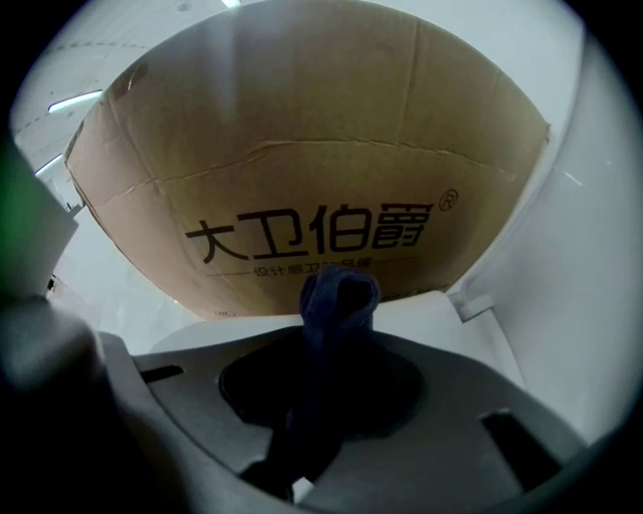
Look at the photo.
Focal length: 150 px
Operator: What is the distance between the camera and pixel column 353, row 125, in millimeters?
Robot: 111
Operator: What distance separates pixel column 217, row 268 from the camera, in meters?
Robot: 0.225
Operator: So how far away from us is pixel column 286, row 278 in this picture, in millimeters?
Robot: 260
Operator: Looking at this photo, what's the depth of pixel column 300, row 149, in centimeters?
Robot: 12.4
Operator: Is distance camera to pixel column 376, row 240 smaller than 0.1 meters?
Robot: No.
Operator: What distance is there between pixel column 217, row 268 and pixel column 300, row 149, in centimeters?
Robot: 22.6
